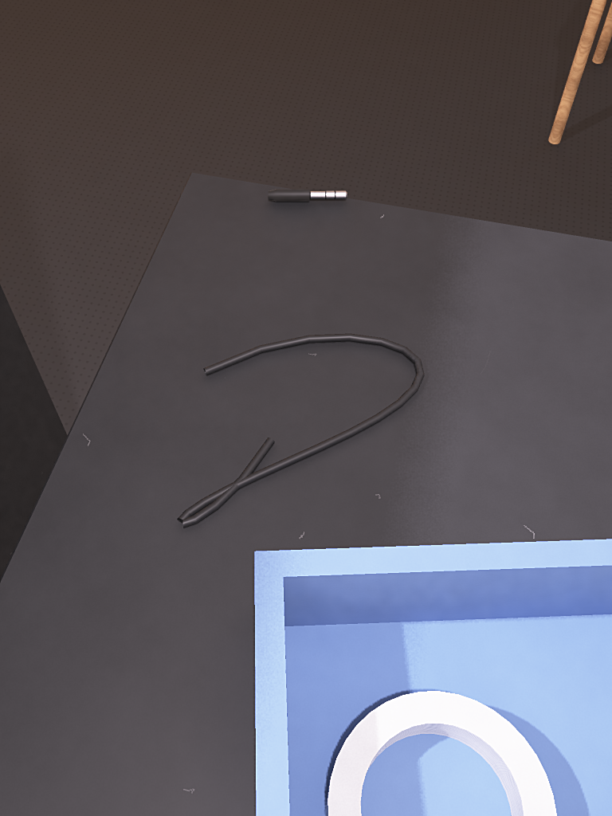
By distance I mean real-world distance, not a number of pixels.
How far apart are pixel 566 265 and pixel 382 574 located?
0.331 m

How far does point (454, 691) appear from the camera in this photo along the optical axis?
424mm

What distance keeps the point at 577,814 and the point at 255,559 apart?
0.665 ft

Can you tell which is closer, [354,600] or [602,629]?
[354,600]

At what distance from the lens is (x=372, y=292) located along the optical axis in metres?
0.587

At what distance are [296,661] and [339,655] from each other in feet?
0.076

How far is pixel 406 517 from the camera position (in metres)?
0.484

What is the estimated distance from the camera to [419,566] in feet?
1.269

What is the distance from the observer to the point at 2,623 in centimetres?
44.5

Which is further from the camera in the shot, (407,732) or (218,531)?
(218,531)

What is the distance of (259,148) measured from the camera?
1.914 meters

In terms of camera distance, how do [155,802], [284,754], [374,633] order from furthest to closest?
[374,633] → [155,802] → [284,754]

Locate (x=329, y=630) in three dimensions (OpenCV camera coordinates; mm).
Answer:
(13, 124, 442)

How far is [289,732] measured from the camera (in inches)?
16.20

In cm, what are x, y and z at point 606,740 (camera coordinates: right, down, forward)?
(15.5, 17.2, 41.1)

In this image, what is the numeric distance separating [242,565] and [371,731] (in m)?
0.123

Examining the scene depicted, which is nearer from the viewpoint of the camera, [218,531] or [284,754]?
[284,754]

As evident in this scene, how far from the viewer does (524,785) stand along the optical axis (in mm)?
377

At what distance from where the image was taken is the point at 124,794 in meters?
0.397

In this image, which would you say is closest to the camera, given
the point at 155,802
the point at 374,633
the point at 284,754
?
the point at 284,754

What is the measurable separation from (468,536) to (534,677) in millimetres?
88

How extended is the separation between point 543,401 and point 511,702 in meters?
0.202

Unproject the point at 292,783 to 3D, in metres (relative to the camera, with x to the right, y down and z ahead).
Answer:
(-0.007, 0.188, 0.398)
